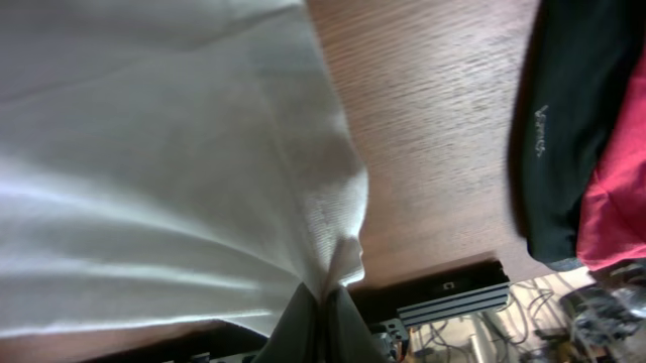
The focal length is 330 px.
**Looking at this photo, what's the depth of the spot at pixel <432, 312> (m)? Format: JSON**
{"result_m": 0.305}

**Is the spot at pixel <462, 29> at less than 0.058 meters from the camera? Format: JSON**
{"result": false}

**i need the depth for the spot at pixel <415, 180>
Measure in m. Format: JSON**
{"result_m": 0.204}

